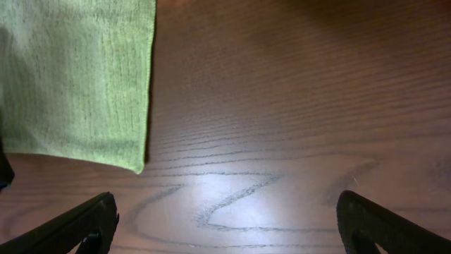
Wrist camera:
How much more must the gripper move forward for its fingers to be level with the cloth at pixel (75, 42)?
18.4 cm.
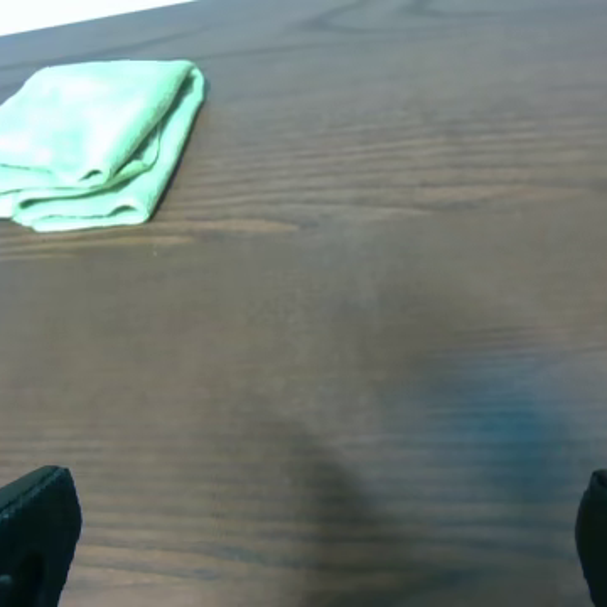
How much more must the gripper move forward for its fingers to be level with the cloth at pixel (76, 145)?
27.5 cm.
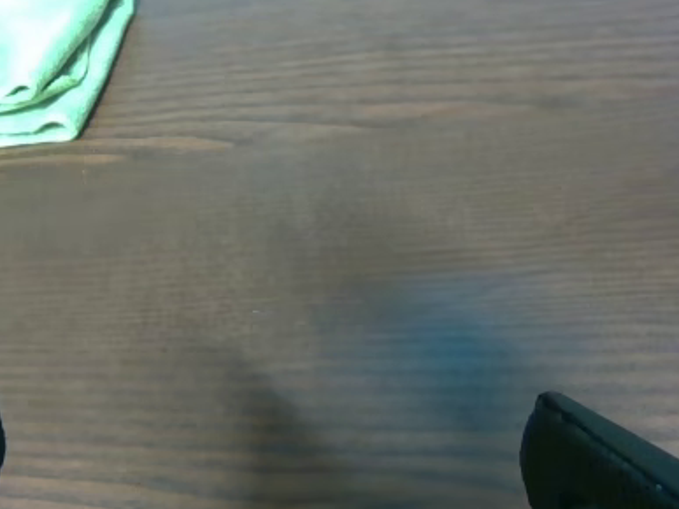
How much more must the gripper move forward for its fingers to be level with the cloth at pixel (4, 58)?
27.6 cm.
